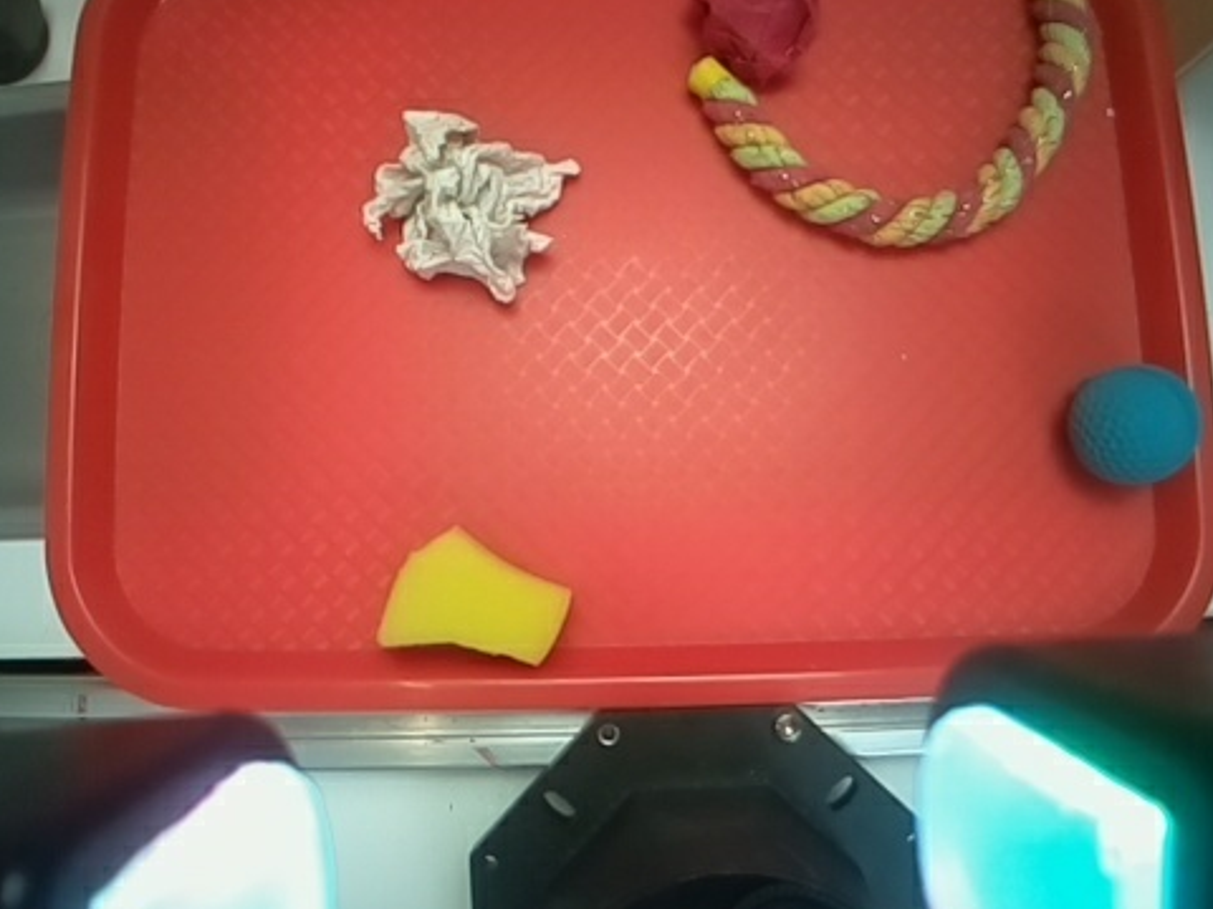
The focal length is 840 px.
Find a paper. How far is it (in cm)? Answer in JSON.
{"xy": [463, 200], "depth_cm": 28.3}
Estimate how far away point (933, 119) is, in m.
0.310
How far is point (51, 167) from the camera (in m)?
0.298
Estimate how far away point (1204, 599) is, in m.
0.283
